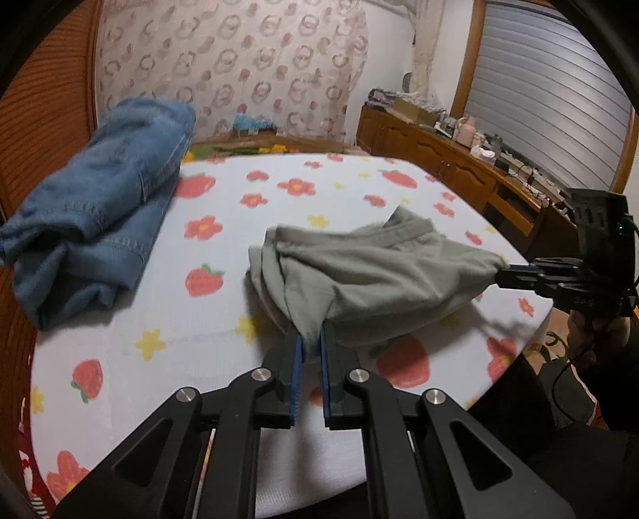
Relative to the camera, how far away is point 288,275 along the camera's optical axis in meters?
0.151

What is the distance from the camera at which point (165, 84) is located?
52.65 inches

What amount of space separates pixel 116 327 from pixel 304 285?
0.530 feet

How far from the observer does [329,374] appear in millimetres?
80

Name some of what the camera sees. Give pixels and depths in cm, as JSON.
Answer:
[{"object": "strawberry-print bed", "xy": [224, 303], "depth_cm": 19.2}, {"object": "wooden sideboard", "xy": [439, 159], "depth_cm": 139.1}]

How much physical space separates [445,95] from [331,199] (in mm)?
2131

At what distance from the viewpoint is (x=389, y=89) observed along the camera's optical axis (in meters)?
1.873

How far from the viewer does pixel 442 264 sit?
0.157m

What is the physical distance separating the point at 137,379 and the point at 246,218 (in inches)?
8.15

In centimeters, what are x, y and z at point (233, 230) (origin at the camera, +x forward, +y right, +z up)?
(25.8, -8.9, 4.3)

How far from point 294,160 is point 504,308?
1.360 ft

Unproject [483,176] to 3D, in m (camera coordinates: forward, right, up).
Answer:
(1.128, 0.991, 0.547)

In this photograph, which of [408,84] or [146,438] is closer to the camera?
[146,438]

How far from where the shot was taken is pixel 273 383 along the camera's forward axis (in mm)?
74

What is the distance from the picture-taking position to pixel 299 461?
11.7 centimetres

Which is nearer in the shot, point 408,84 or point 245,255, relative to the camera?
point 245,255

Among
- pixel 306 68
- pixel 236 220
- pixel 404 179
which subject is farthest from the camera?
pixel 306 68

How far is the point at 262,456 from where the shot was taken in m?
0.116
